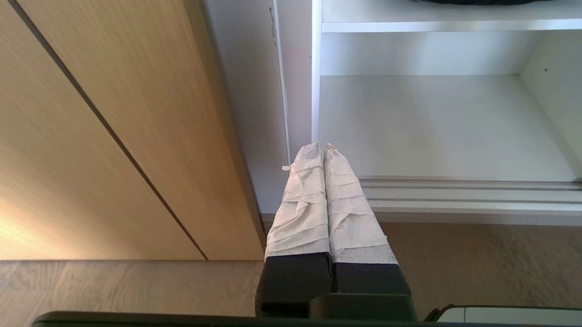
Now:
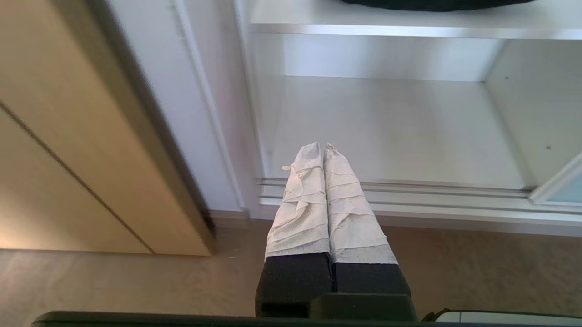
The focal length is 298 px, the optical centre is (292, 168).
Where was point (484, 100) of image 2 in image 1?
[520, 93]
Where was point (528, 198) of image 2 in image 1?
[581, 190]
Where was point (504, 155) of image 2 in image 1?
[550, 147]
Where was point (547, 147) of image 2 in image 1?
out of view
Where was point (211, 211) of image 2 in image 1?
[263, 215]
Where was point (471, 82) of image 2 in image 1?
[505, 75]
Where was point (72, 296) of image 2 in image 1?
[128, 306]
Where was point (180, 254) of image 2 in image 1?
[234, 259]
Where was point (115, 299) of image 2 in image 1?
[172, 307]
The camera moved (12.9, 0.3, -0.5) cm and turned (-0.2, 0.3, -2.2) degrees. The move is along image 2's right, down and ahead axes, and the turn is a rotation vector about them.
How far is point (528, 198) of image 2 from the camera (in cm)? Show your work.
Match in image 1: (581, 190)
Lens distortion: small
Corrected for the turn = (581, 190) rotated by (0.2, -0.3, 2.2) degrees = (577, 200)
Shift in x = 577 - 528 = 49 px
Pixels from centre = 577 - 292 = 285 px
Depth = (focal length * move right - pixels from centre * move ahead) / shift = (298 * 12.9 - 285 * (-0.5)) / 49 = (3844.2 - (-142.5)) / 49 = 3986.7 / 49 = 81.4 cm
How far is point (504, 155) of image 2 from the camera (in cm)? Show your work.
Match in image 1: (550, 147)
Lens distortion: small
Corrected for the turn = (550, 147) rotated by (0.2, -0.3, 2.2) degrees = (548, 156)
Shift in x = 548 - 504 = 44 px
Pixels from centre = 548 - 292 = 256 px
Depth = (focal length * move right - pixels from centre * move ahead) / shift = (298 * 12.9 - 256 * (-0.5)) / 44 = (3844.2 - (-128)) / 44 = 3972.2 / 44 = 90.3 cm
